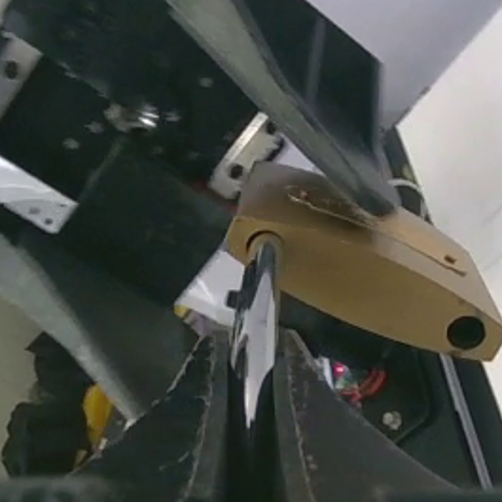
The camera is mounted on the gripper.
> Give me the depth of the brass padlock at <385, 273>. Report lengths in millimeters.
~161 millimeters
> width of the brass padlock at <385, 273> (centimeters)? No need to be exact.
~3 centimeters
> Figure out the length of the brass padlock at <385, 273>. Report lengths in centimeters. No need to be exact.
~6 centimeters
